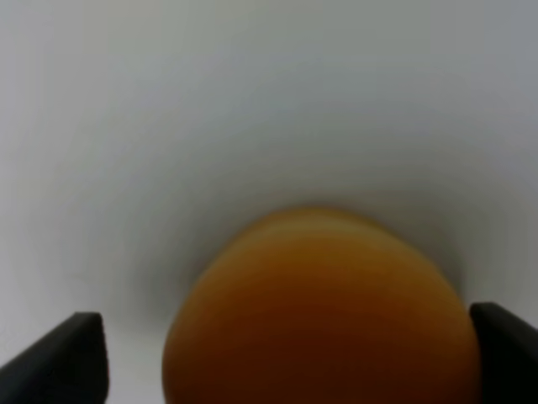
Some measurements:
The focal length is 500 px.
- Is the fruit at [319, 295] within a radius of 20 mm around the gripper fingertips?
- No
